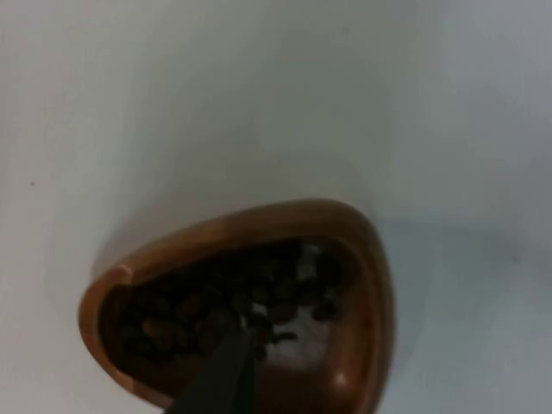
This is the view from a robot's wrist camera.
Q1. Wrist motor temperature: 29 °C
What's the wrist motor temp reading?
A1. 29 °C

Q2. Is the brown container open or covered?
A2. It's open at the top.

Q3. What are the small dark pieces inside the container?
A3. Look like coffee beans

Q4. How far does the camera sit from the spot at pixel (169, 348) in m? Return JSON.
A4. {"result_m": 0.170}

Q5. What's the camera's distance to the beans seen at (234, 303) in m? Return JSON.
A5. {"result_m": 0.170}

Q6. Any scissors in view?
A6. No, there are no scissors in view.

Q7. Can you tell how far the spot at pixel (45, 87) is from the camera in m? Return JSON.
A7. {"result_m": 0.170}

